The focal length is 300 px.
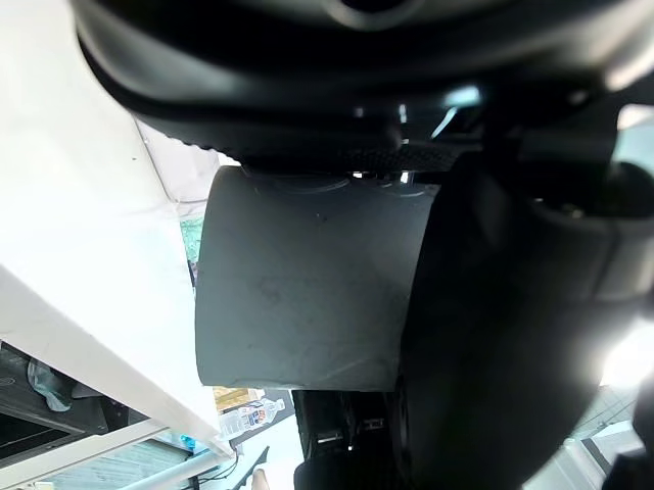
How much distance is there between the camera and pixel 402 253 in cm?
7.3

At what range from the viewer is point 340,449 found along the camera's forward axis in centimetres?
9.5

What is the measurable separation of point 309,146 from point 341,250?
0.079 ft

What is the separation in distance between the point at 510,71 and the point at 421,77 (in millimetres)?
12

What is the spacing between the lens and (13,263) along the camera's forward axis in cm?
15.6

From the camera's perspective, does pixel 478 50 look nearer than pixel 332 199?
Yes

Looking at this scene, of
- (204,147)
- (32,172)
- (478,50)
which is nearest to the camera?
(478,50)

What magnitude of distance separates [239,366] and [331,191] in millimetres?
48

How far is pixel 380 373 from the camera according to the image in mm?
75

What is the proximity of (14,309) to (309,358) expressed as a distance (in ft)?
0.634

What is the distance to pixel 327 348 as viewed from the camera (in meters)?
0.074

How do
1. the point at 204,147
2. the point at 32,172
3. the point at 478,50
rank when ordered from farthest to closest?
1. the point at 32,172
2. the point at 204,147
3. the point at 478,50

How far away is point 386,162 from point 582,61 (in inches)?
1.38

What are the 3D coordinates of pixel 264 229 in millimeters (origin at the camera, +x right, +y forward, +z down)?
(-18, 73, -8)

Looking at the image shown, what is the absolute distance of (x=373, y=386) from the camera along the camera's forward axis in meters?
0.077

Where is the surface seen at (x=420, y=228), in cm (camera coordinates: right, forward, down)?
(1.9, 7.4, -0.8)

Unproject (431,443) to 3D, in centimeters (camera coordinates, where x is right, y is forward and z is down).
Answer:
(1.9, 6.3, 3.8)

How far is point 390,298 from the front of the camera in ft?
0.238

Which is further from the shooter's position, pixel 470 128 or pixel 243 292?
pixel 243 292

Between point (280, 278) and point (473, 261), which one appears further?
point (280, 278)

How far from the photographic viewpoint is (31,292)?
16.4cm

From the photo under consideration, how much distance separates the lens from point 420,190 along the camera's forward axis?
77mm
